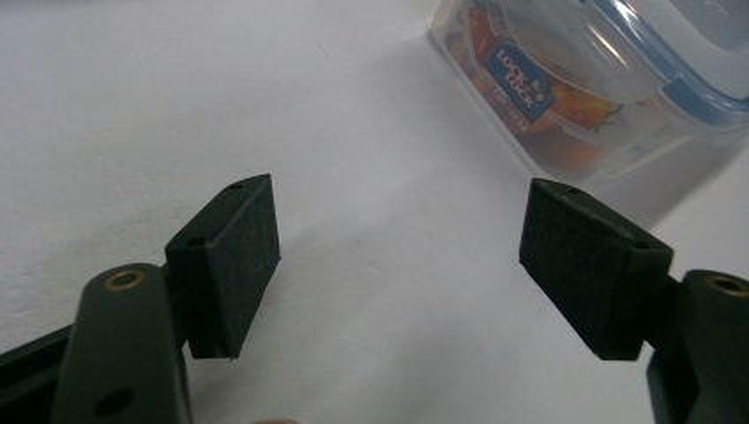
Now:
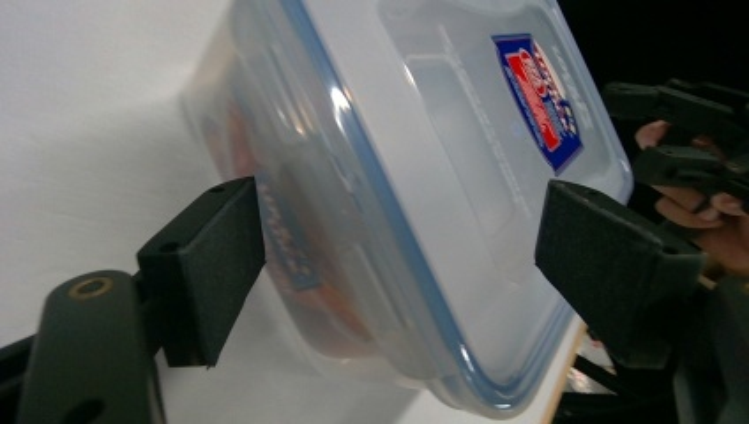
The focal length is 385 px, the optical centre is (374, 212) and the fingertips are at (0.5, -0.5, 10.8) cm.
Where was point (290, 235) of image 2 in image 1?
[524, 76]
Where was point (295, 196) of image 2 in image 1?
[532, 37]
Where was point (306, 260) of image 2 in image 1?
[540, 87]
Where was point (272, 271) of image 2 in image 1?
[509, 119]
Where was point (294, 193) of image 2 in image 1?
[530, 34]
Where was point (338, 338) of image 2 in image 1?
[571, 145]
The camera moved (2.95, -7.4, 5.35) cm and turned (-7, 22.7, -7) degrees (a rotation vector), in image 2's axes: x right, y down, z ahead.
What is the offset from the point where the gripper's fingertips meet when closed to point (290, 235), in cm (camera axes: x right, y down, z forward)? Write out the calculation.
Same point in image 1: (524, 76)
Lens distortion: small
Without the rotation = (524, 76) rotated by (7, -22.7, 7) degrees = (385, 43)
Disparity in y = 43 - 235 = -192 px
Pixels from centre = 43 - 212 = -169 px
Depth = (focal length * move down - pixels from centre * move ahead) / disparity = (385 * (-7.4) - (-169) * 5.35) / (-192) = (-2849 - (-904.15)) / (-192) = -1944.85 / (-192) = 10.1 cm
Right of the camera = (x - centre x) * depth / focal length = (290 - 374) * 10.1 / 385 = -2.2 cm
Down from the camera = (y - centre y) * depth / focal length = (235 - 212) * 10.1 / 385 = 0.6 cm
Offset = (right, down, depth) - fingertips = (-2.2, 0.6, 10.1) - (0.5, -0.5, 10.8) = (-2.7, 1.1, -0.7) cm
Would closing now pinch that exact spot? maybe
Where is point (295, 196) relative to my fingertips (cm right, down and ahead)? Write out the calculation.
Same point in image 1: (532, 37)
Lens distortion: small
Without the rotation = (532, 37) rotated by (7, -22.7, 7) degrees = (398, 7)
Disparity in y = 7 - 196 = -189 px
Pixels from centre = 7 - 212 = -205 px
Depth = (focal length * move down - pixels from centre * move ahead) / disparity = (385 * (-7.4) - (-205) * 5.35) / (-189) = (-2849 - (-1096.75)) / (-189) = -1752.25 / (-189) = 9.3 cm
Right of the camera = (x - centre x) * depth / focal length = (295 - 374) * 9.3 / 385 = -1.9 cm
Down from the camera = (y - centre y) * depth / focal length = (196 - 212) * 9.3 / 385 = -0.4 cm
Offset = (right, down, depth) - fingertips = (-1.9, -0.4, 9.3) - (0.5, -0.5, 10.8) = (-2.4, 0.1, -1.5) cm
Would closing now pinch that exact spot? maybe
